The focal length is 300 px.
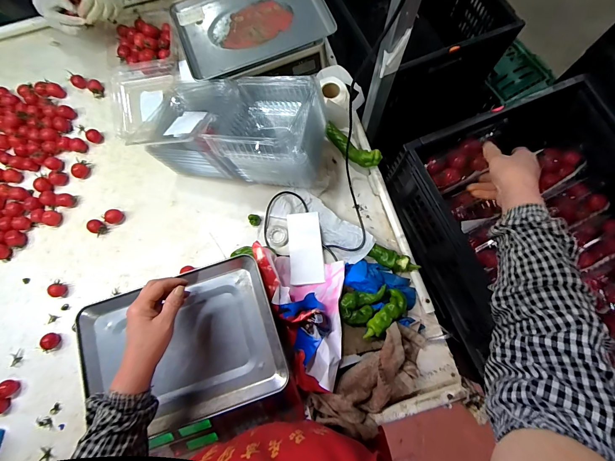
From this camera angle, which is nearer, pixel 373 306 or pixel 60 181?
pixel 373 306

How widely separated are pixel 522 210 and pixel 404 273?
274 mm

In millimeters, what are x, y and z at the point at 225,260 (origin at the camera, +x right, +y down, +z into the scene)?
(-153, 57, 549)

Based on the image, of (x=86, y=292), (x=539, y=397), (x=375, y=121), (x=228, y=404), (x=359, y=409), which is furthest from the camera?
(x=86, y=292)

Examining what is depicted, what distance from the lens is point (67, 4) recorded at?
0.733 metres

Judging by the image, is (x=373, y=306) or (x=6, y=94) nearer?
(x=373, y=306)

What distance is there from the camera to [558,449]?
8.62 inches

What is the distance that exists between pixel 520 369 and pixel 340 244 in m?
0.382

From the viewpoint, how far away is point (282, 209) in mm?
663

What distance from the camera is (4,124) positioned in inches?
31.80

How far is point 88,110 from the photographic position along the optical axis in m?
0.798

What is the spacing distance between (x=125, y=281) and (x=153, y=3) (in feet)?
2.719

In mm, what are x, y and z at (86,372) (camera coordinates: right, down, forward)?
(-435, 279, 581)

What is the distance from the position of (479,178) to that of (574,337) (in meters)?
0.333

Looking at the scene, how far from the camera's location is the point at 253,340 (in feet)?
1.751

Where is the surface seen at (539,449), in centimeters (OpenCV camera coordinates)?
(17.8, 16.8, 22.6)

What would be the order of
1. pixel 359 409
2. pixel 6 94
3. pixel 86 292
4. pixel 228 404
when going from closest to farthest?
pixel 228 404 < pixel 359 409 < pixel 86 292 < pixel 6 94

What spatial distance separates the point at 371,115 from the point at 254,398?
1.947 feet

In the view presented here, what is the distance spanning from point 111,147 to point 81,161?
0.077 meters

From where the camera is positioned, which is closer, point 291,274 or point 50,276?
point 291,274

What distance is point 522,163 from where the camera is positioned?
42.3cm

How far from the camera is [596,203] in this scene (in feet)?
1.864

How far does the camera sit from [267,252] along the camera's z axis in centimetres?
57.6
